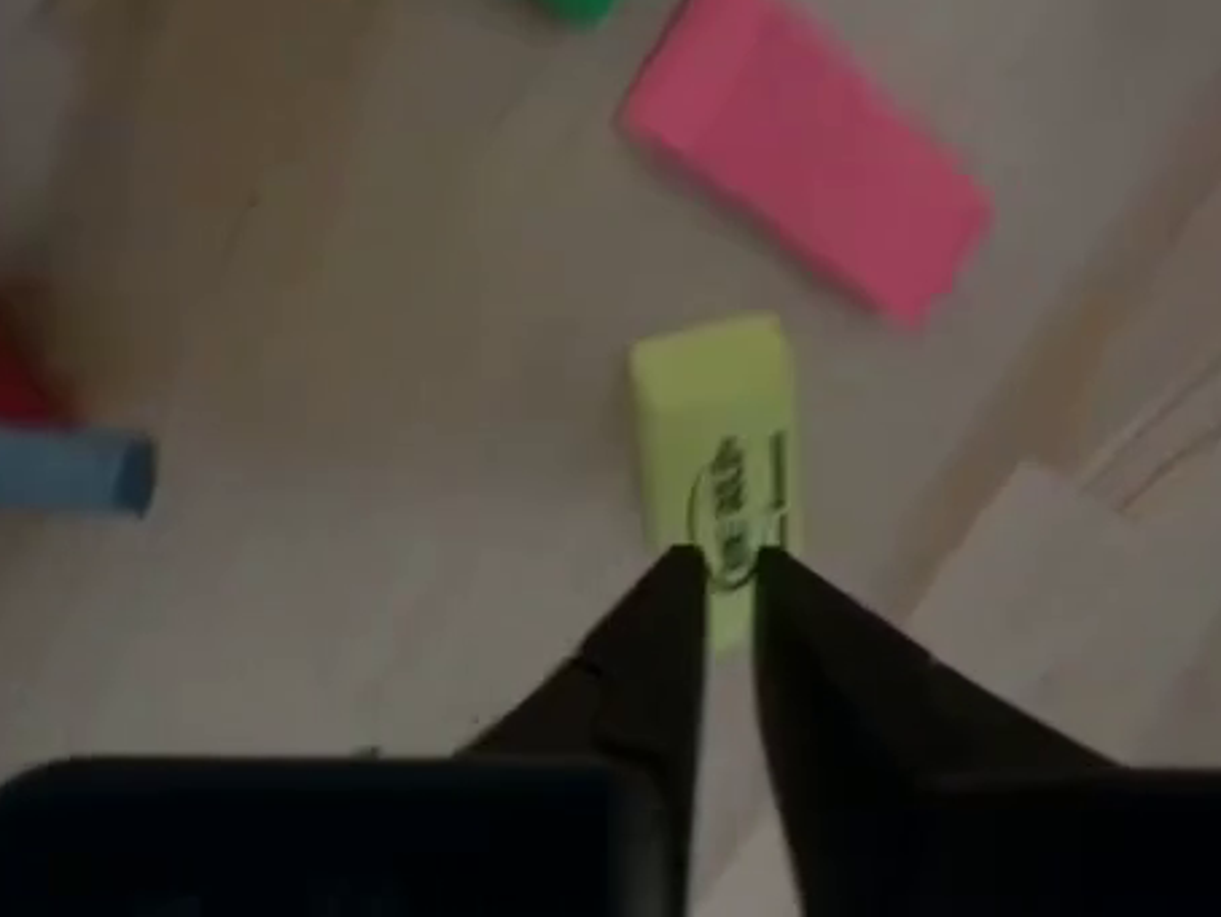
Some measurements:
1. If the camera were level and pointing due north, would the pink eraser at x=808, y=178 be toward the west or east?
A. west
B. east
B
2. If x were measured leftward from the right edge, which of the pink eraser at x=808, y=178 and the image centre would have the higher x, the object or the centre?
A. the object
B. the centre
B
